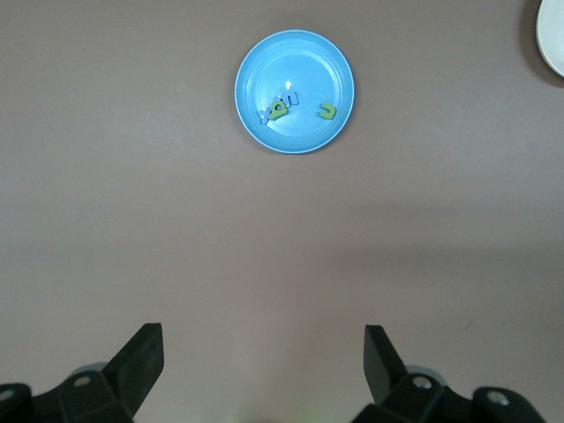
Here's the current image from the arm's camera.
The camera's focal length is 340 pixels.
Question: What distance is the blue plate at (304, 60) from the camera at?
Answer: I'd estimate 0.58 m.

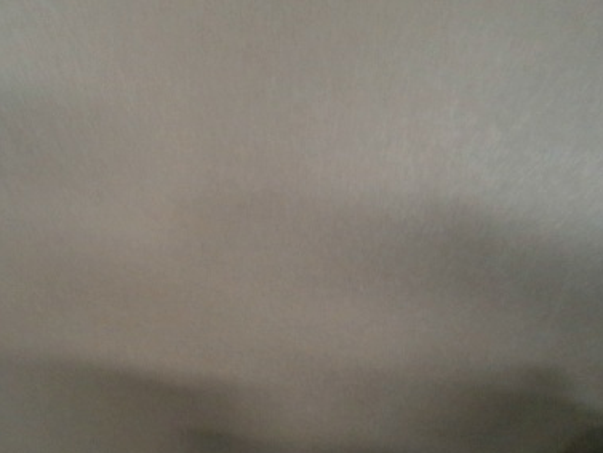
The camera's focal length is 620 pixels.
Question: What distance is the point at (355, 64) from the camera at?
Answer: I'd estimate 0.19 m.

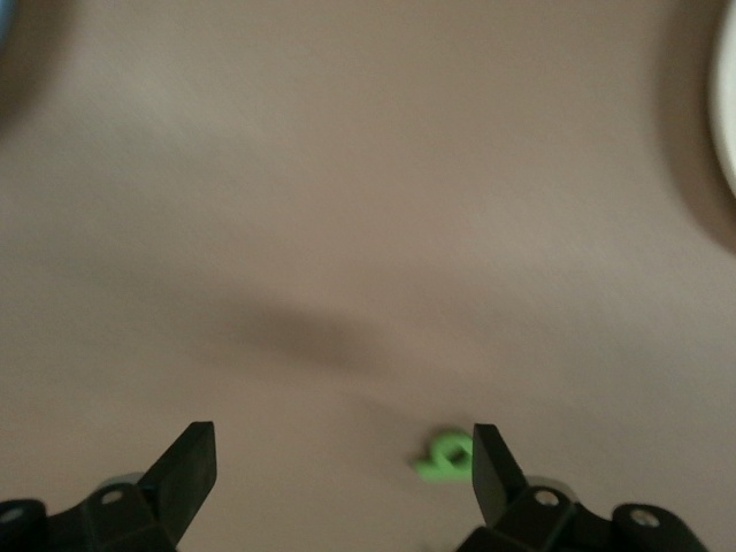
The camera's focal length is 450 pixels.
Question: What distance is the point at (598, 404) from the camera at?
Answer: I'd estimate 0.23 m.

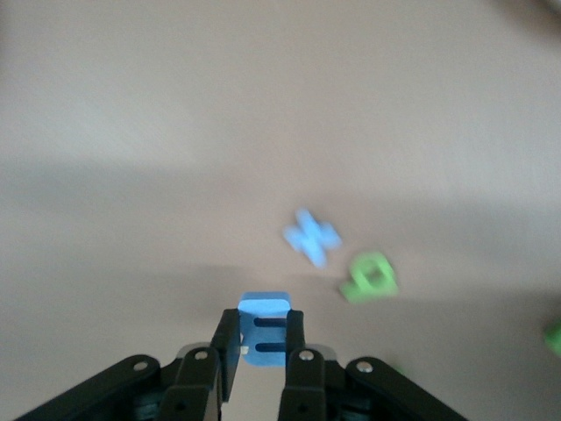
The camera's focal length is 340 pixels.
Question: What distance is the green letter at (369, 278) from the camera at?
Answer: I'd estimate 0.21 m.

